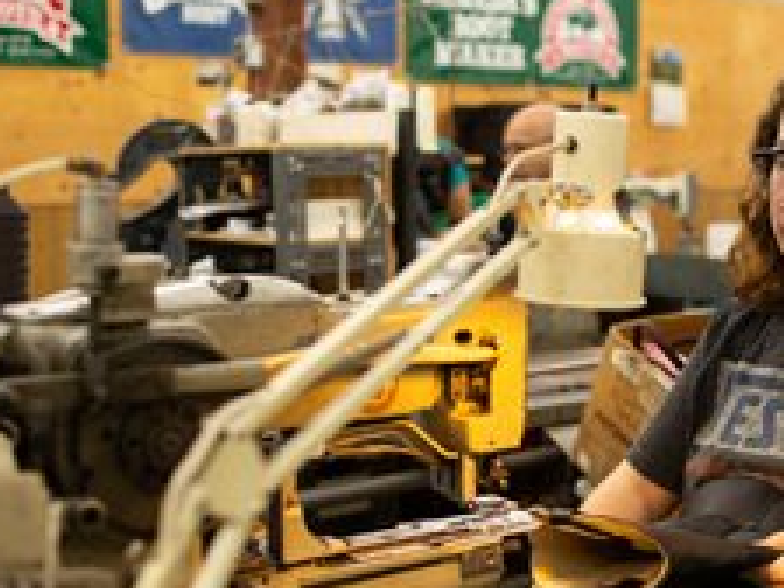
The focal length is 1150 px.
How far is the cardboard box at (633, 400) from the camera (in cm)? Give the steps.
Endpoints: (689, 309), (587, 483)
Real size ≈ 42.9 cm
Size in pixels = √((689 - 587)² + (483 - 309)²) = 202 px
Distance from the camera = focal length · real size / size in pixels = 1150 · 42.9 / 202 = 244.2 cm
